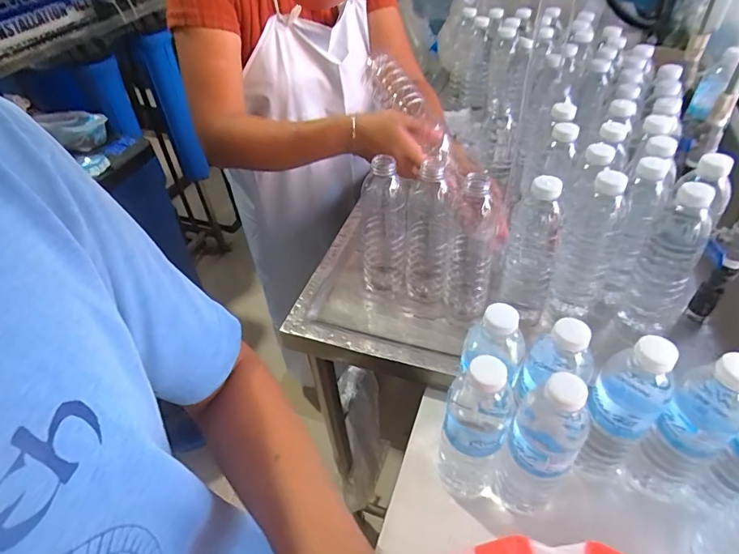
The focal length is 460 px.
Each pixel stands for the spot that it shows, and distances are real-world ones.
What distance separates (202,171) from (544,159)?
127.1 centimetres

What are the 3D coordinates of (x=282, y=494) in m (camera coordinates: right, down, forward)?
(-0.052, 0.131, 0.275)

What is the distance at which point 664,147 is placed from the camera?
55.9 centimetres

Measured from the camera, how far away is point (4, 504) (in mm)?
167

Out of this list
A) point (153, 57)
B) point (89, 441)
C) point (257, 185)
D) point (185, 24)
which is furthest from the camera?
point (153, 57)

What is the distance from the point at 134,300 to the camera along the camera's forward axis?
27.2cm

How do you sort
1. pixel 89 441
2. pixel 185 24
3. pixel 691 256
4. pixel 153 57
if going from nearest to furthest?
1. pixel 89 441
2. pixel 691 256
3. pixel 185 24
4. pixel 153 57

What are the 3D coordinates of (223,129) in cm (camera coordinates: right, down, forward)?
(-23.0, -23.2, 71.9)

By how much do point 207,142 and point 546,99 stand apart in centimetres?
57.4

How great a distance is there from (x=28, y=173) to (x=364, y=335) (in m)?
0.465

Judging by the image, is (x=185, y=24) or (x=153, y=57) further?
(x=153, y=57)

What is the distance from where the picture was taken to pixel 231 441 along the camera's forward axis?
330 millimetres

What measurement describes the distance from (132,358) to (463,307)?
0.474 metres

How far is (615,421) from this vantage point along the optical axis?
0.433 meters

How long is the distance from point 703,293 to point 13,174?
711 mm

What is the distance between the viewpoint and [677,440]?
42.3 cm

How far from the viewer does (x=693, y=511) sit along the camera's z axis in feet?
1.598

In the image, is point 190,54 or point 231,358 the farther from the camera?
point 190,54

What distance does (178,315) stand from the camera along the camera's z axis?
306 millimetres

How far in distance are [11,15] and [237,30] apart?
33.34 inches

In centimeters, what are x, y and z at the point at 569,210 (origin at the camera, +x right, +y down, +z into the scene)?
(25.1, -8.3, 57.4)

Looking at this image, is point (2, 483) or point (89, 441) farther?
point (89, 441)

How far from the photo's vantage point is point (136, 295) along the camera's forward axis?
0.897 ft
